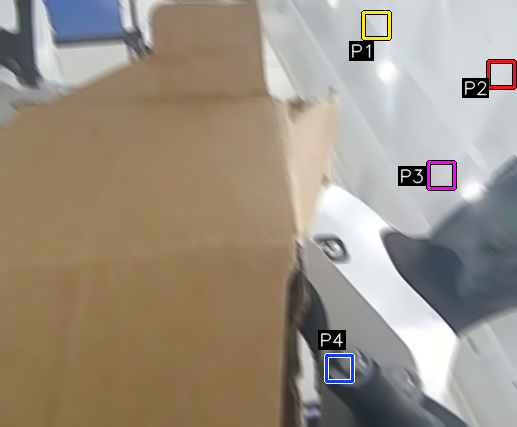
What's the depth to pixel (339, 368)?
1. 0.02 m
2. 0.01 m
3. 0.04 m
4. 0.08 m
4
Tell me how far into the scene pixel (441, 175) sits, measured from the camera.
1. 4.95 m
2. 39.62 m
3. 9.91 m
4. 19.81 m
1
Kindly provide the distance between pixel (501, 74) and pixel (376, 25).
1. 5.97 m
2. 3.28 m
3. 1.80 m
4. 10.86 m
3
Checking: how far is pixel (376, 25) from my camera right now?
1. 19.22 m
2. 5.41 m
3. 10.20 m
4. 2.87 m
2
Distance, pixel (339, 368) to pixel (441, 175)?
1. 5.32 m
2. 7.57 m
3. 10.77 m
1
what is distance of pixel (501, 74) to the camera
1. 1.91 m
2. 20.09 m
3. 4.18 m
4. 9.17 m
3
